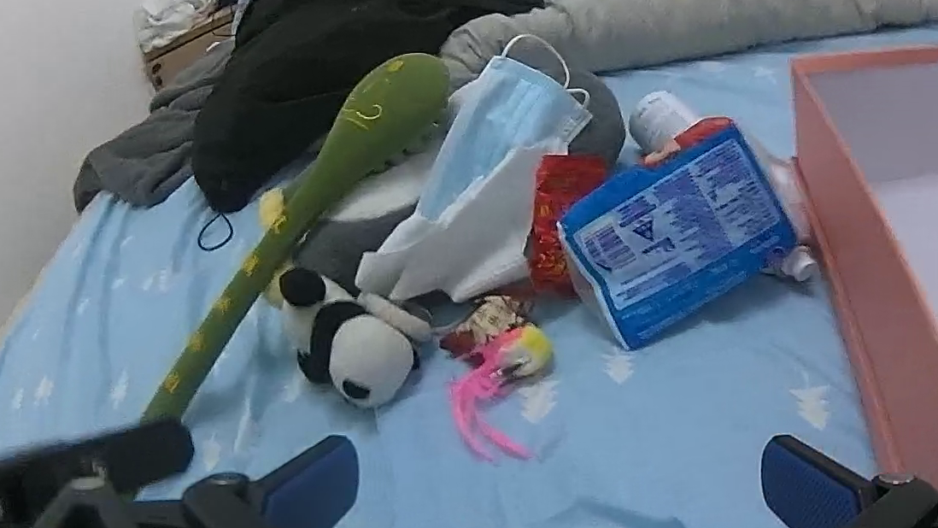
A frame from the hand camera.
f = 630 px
1. Tell me if the blue packet would slide into a 3 inches opening without touching the sides. Reply YES or NO.
NO
2. Before I go further, how long is the blue packet?
5.8 inches
